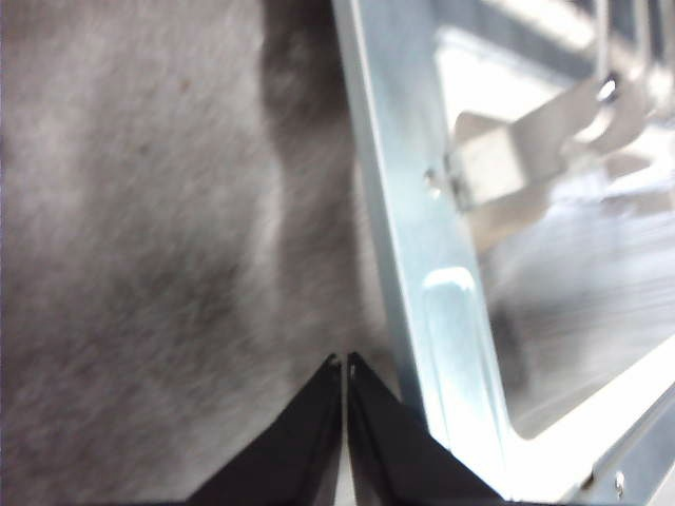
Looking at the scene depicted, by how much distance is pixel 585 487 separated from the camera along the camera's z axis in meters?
0.159

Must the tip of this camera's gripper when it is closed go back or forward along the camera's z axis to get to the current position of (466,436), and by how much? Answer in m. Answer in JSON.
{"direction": "back", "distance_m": 0.020}

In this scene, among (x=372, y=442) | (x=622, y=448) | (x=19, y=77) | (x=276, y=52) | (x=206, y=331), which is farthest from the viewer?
(x=622, y=448)

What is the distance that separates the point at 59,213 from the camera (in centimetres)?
10.3

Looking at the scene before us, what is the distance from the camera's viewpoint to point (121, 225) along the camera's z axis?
111mm

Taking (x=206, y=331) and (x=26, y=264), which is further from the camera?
(x=206, y=331)

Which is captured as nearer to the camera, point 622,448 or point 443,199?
point 443,199

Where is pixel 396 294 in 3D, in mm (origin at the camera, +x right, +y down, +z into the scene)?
(11, 9, 106)

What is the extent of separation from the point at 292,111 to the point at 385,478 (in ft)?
0.369

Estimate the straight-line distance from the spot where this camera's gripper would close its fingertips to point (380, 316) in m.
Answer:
0.038

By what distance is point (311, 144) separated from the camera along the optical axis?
0.153m

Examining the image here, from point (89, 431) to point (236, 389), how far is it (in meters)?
0.036

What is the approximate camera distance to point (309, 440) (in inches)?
3.14

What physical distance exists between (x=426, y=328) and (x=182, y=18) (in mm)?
100

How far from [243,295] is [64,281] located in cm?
4.3

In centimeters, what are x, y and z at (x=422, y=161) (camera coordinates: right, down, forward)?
(1.9, -2.3, 12.1)

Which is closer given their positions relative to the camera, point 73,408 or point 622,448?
point 73,408

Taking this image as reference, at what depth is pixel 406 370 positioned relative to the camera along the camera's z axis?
0.106 meters

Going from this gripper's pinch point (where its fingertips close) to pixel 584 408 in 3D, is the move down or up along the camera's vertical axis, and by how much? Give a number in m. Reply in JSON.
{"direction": "down", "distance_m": 0.031}

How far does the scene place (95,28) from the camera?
0.362ft

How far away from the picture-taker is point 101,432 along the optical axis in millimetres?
105

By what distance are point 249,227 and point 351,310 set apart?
0.152 feet

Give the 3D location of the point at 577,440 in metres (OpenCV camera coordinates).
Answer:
(0.080, 0.065, 0.166)

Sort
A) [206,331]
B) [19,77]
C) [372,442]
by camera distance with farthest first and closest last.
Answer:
1. [206,331]
2. [19,77]
3. [372,442]

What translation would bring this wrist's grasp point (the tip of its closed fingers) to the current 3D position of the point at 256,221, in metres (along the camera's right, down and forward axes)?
(-0.025, -0.036, 0.004)

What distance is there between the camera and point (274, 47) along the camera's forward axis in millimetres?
145
